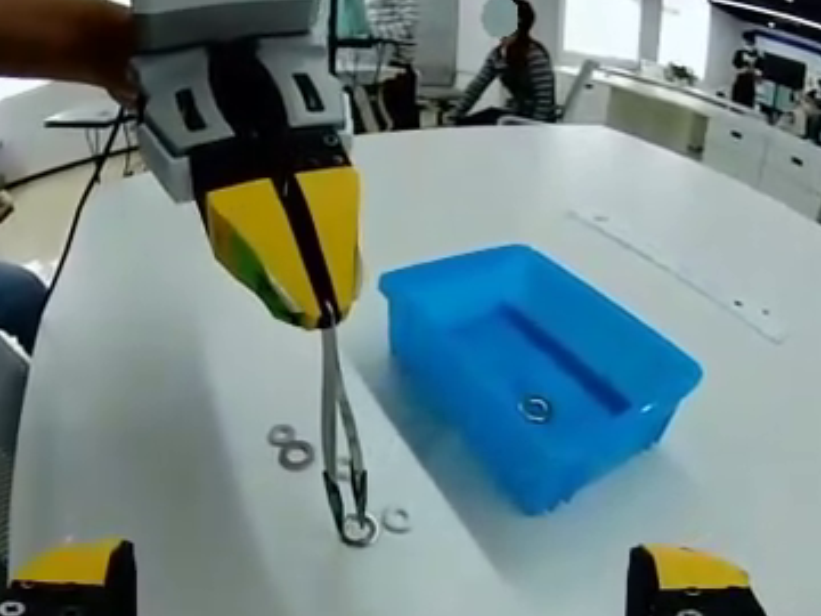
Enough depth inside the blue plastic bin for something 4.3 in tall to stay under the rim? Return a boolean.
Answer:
False
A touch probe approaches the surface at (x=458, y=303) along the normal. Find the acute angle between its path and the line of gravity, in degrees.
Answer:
81
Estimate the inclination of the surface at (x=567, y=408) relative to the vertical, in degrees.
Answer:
90
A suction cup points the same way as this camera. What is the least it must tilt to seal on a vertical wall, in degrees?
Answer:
33
